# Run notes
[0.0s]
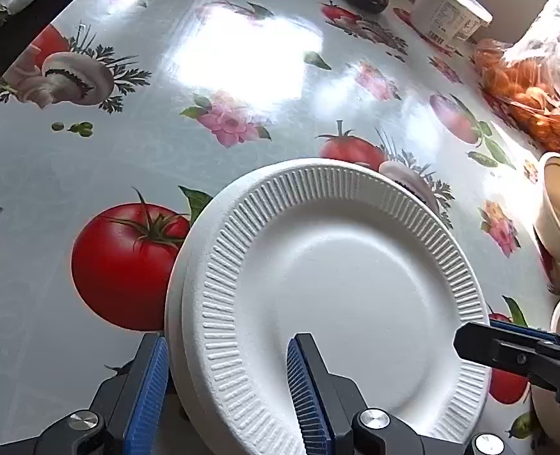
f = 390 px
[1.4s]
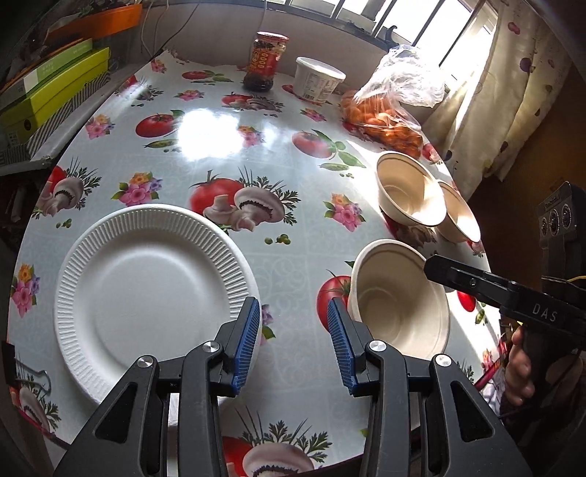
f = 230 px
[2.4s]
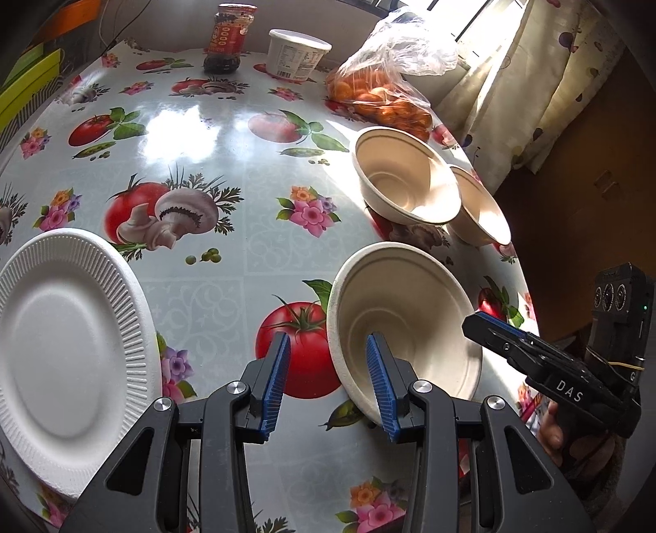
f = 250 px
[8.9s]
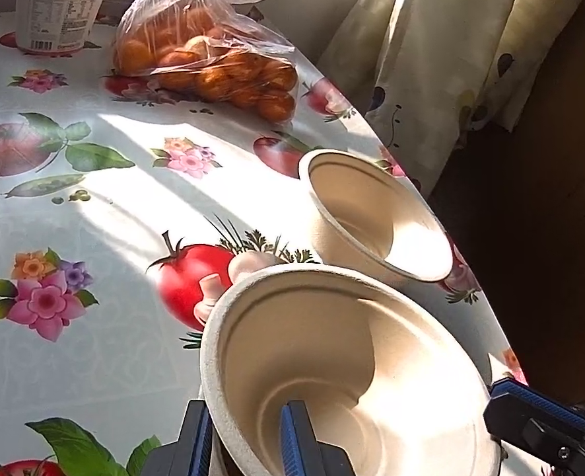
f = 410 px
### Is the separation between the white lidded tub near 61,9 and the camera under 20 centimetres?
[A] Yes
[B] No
B

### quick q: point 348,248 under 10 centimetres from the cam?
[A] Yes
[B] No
B

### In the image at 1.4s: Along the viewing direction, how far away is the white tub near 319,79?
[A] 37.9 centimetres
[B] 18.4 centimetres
A

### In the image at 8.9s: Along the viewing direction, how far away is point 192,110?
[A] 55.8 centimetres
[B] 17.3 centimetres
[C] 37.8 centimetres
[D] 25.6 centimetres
C

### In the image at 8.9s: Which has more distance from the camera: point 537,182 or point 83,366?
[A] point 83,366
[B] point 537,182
B

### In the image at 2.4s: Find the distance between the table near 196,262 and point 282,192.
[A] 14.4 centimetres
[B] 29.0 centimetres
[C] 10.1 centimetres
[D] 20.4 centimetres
C

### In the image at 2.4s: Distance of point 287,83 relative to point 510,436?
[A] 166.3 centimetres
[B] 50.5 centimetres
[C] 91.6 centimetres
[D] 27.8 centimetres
B

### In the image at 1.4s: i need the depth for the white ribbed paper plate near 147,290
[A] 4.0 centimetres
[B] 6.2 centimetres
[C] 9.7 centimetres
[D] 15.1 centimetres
D

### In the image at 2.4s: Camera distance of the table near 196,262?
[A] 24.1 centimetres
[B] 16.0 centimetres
B

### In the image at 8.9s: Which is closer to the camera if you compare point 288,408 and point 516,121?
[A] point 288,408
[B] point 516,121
A

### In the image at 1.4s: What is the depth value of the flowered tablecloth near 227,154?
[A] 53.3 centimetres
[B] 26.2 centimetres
B

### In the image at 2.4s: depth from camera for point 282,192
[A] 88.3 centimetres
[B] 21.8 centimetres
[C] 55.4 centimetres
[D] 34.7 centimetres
B

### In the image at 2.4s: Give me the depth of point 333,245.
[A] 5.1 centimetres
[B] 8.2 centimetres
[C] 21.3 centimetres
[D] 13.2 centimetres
C

